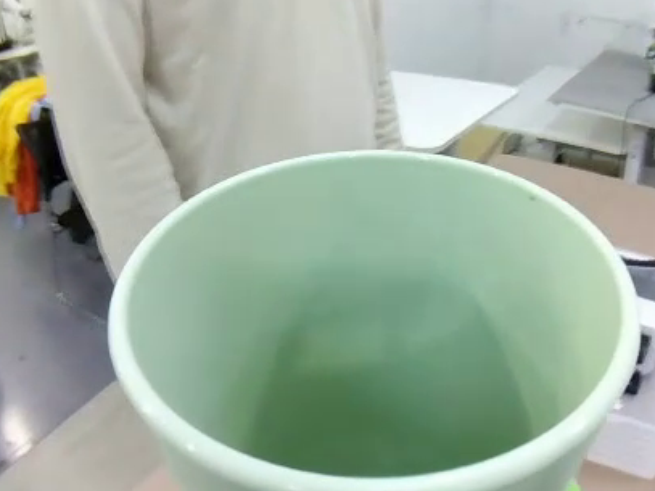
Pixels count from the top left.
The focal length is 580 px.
Next, the distance between the pale green cup at [378, 377] and the point at [206, 276]. 2.2 inches
Tell me which of the pale green cup at [378, 377] and the point at [206, 276] sits nearer to the lens. the point at [206, 276]
I need to know: is the point at [300, 92] over 40 inches from the camera? no
What's nearer the camera in this picture, the point at [346, 372] or the point at [325, 5]? the point at [346, 372]
